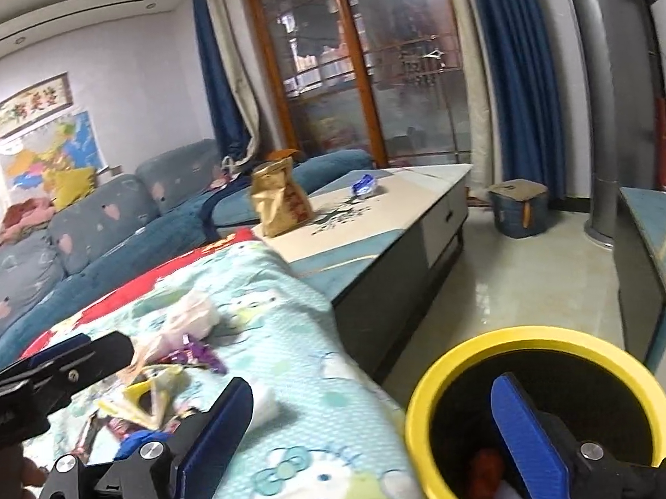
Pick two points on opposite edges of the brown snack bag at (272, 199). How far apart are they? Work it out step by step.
Physical size ≈ 18.2 cm
Opposite edges: (253, 206), (302, 189)
Apparent size = √((302 − 253)² + (206 − 189)²) = 52 px
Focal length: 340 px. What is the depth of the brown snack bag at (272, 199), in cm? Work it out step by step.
Distance from the camera = focal length × physical size ÷ apparent size = 340 × 18.2 ÷ 52 = 119.0 cm
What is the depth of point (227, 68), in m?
2.150
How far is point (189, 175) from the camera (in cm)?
260.4
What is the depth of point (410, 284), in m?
1.085
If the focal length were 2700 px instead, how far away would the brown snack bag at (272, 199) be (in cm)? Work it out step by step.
Distance from the camera = focal length × physical size ÷ apparent size = 2700 × 18.2 ÷ 52 = 945.0 cm
